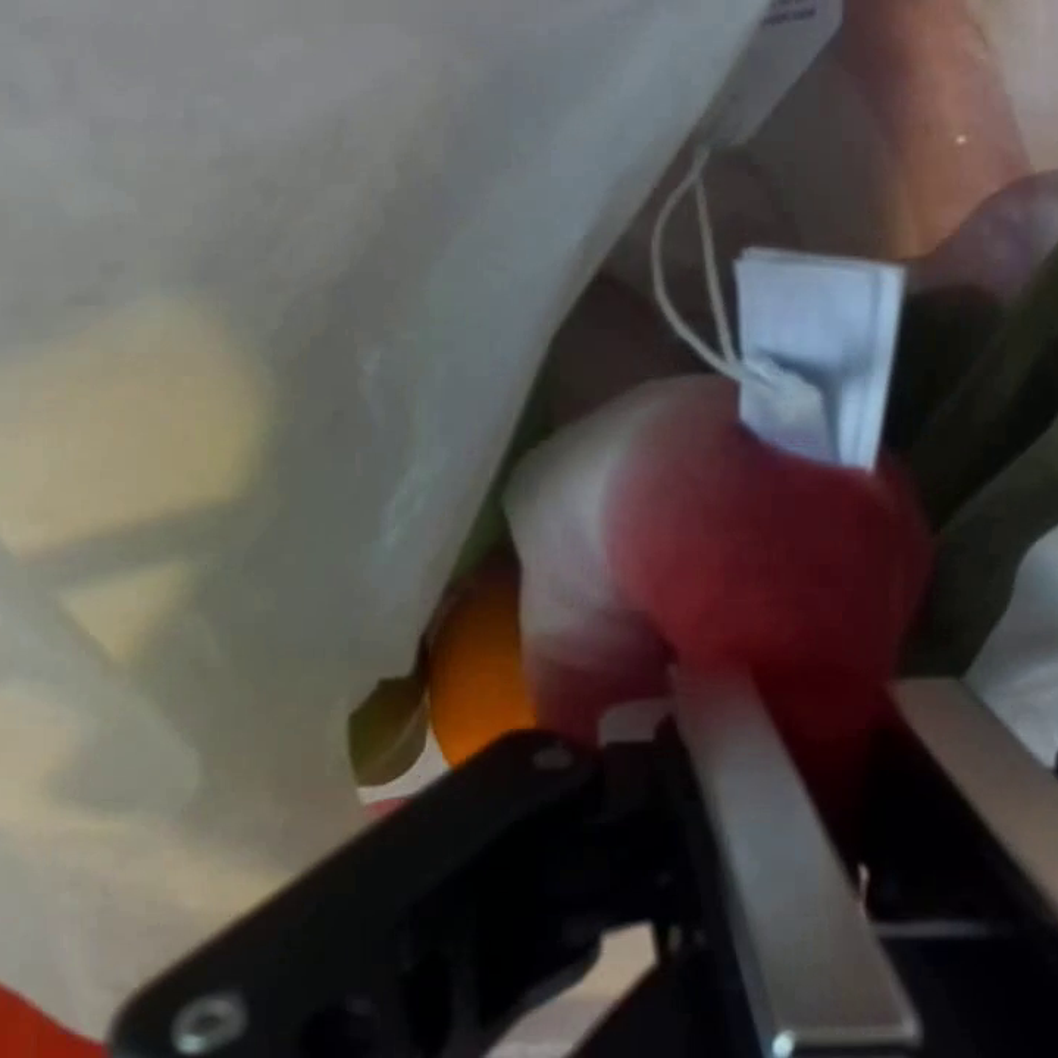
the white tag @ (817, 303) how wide Around 18 millimetres
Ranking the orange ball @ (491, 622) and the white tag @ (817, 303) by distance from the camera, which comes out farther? The orange ball
